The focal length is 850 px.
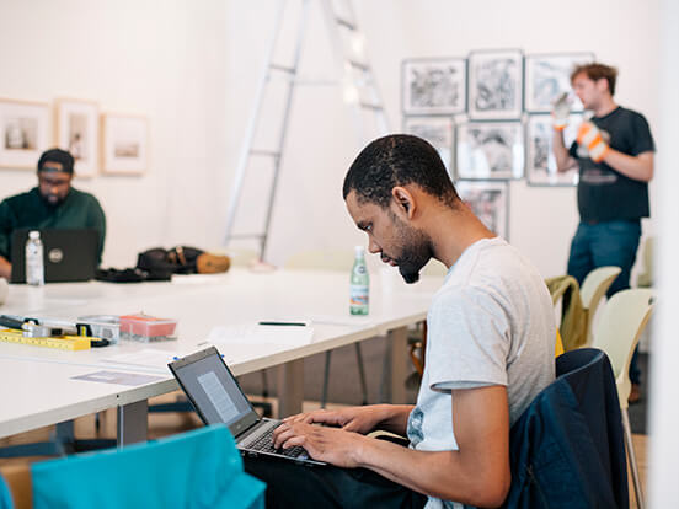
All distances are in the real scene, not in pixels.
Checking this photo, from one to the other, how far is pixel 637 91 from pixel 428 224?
186 inches

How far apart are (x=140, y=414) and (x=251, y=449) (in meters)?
0.28

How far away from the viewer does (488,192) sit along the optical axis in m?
6.20

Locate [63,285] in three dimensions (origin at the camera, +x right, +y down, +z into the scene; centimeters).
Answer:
(-118, 13, 361)

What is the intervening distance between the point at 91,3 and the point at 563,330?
3969 mm

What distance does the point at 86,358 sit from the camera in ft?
6.77

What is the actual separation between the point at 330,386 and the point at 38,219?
1.86 meters

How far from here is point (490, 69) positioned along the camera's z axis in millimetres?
6187

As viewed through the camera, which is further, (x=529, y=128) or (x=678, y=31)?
(x=529, y=128)

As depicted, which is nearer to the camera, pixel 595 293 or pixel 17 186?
pixel 595 293

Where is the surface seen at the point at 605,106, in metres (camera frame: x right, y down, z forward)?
(1.46, -0.81, 4.65)

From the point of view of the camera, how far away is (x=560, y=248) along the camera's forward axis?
19.8 ft

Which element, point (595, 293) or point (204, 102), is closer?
point (595, 293)

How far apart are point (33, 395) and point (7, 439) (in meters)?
2.33

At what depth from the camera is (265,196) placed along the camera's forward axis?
271 inches

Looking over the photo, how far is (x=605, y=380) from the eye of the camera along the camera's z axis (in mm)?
1529

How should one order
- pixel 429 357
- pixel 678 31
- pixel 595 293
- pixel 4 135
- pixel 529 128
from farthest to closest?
1. pixel 529 128
2. pixel 4 135
3. pixel 595 293
4. pixel 429 357
5. pixel 678 31

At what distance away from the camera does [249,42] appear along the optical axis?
273 inches

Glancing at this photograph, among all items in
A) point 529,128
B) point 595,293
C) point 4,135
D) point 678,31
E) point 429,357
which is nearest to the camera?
point 678,31

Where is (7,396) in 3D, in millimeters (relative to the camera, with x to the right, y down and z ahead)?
(-651, 279, 1657)

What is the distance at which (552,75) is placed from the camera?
237 inches

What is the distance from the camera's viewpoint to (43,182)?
4243mm

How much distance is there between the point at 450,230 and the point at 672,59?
762mm
